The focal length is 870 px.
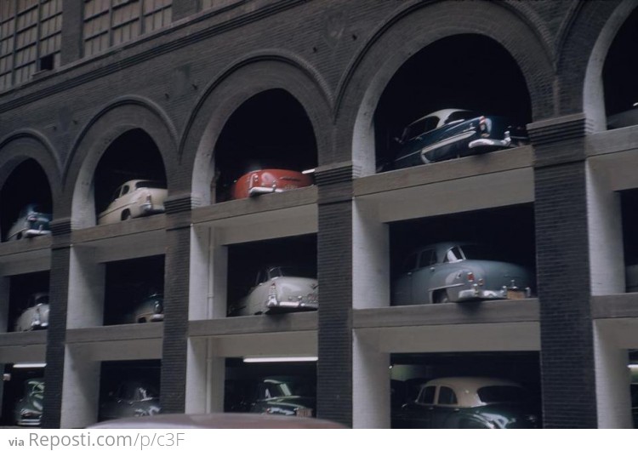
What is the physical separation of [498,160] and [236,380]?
33.2 feet

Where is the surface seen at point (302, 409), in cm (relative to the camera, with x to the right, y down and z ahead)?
(-33, 369, 1750)

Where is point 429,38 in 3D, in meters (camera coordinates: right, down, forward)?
(1.93, -3.28, 15.31)

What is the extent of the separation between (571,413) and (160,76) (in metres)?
12.2

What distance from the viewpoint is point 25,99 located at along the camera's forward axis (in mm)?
24078

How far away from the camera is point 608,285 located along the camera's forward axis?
13.0 metres

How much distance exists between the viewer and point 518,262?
58.5 ft

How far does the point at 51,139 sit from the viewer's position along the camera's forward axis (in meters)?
22.9

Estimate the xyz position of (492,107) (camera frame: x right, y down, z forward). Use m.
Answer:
(3.65, -2.49, 18.41)

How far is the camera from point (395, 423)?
16.7m

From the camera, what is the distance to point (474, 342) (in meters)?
15.1

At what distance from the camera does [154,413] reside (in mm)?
20125

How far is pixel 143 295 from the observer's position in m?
21.5

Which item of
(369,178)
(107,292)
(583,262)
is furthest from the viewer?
(107,292)

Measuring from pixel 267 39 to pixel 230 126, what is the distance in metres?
2.50

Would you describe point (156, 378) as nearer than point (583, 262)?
No

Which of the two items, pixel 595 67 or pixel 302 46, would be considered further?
pixel 302 46

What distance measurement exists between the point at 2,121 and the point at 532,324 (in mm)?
17128

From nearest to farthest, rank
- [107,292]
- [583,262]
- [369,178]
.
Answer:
[583,262]
[369,178]
[107,292]

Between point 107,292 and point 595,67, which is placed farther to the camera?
point 107,292

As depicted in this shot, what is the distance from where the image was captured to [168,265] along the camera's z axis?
1903 cm

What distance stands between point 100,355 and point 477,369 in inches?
361

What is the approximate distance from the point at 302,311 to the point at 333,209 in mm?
2212
